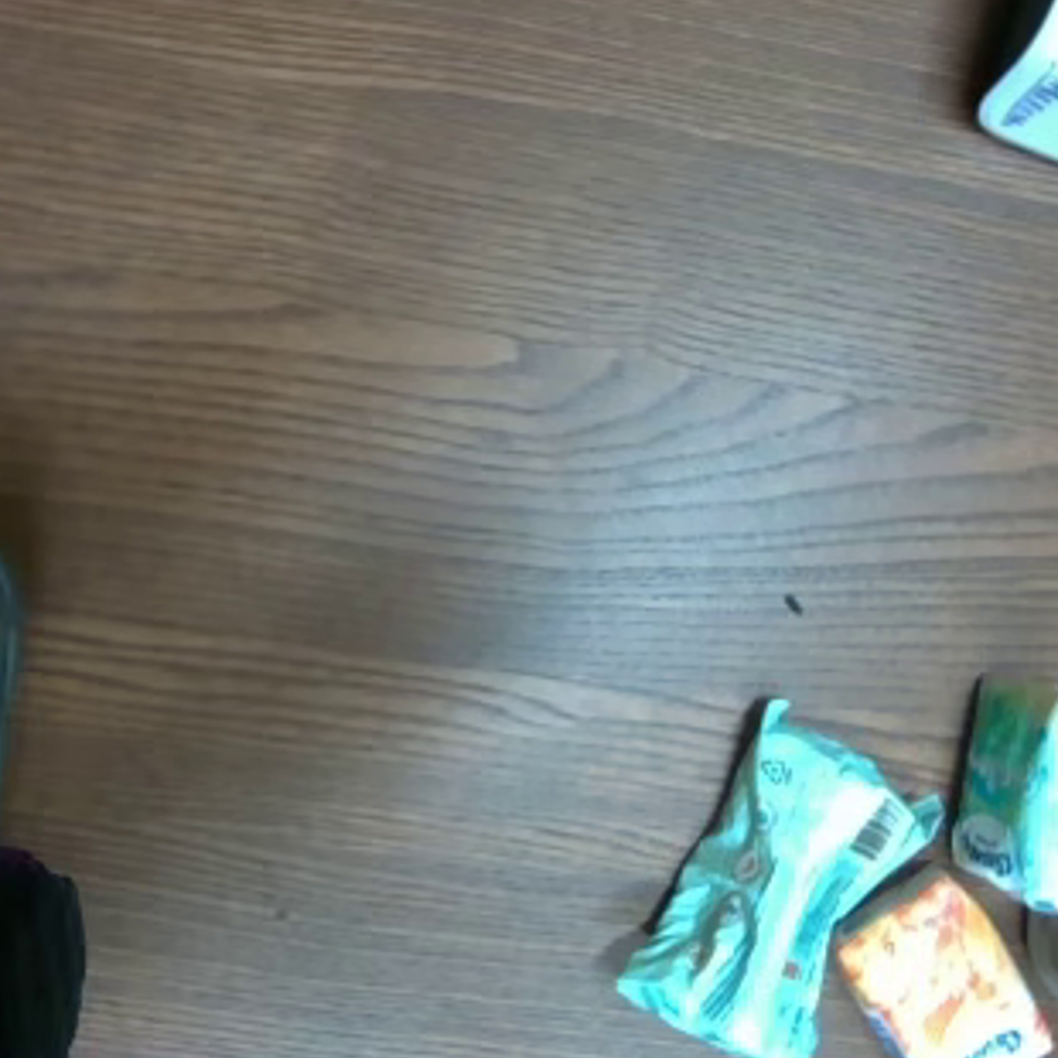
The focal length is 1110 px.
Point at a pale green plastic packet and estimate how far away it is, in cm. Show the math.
Position in the image: (813, 834)
Opposite edges: (705, 1039), (860, 754)
Apparent span = √((860 − 705)² + (1039 − 754)²) = 324 px
True span ≈ 11.4 cm
Depth = focal length × true span ÷ apparent span = 1110 × 11.4 ÷ 324 = 39.1 cm
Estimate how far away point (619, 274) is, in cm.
41.7
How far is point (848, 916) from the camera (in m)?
0.420
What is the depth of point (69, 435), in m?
0.391
